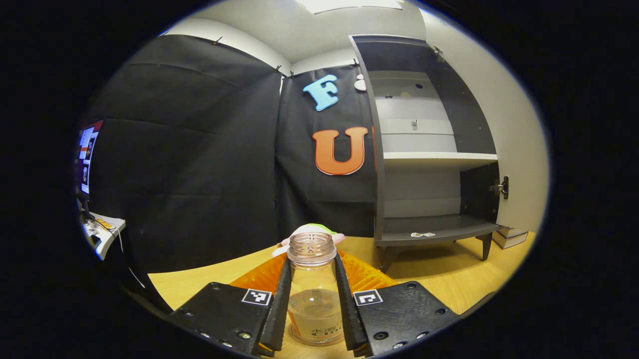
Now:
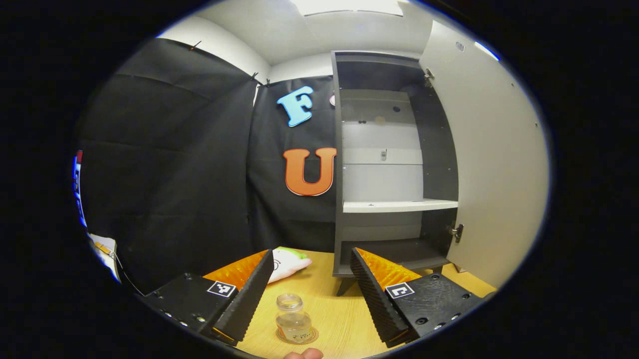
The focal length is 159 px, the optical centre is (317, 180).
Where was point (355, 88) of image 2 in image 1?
[377, 69]
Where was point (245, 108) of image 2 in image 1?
[272, 96]
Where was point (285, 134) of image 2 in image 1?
[313, 118]
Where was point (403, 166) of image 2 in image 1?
[435, 135]
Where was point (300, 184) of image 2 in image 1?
[330, 163]
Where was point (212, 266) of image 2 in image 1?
[233, 251]
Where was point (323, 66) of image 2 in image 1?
[343, 58]
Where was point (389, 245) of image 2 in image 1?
[430, 218]
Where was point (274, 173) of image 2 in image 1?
[304, 154]
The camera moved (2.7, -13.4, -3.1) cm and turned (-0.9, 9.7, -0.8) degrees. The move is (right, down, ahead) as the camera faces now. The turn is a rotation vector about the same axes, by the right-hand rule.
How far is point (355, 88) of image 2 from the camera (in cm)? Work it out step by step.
In image 1: (377, 69)
Lens distortion: too large to triangulate
Depth by eye ≈ 62.7 cm
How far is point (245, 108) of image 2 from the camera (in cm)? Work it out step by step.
In image 1: (272, 96)
Lens distortion: too large to triangulate
Depth by eye ≈ 86.1 cm
